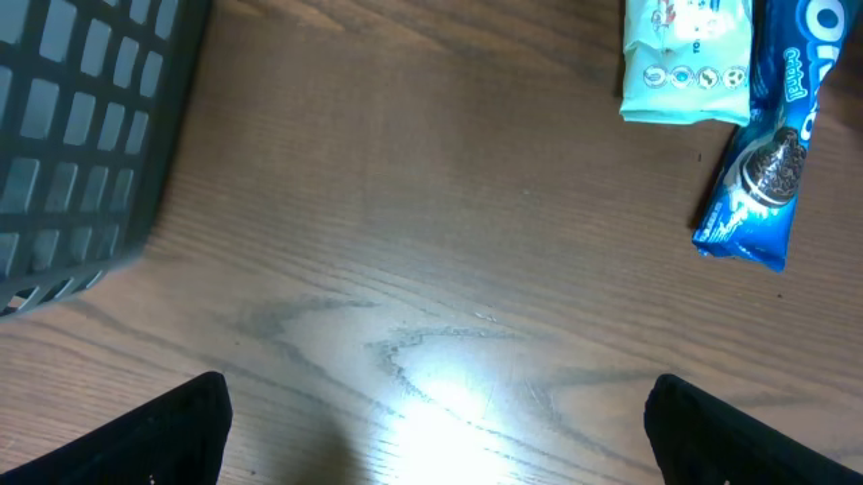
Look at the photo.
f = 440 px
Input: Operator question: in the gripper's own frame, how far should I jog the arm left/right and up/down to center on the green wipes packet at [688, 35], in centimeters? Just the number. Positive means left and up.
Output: (-15.1, 7.0)
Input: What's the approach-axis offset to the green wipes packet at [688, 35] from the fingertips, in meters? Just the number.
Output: 0.216
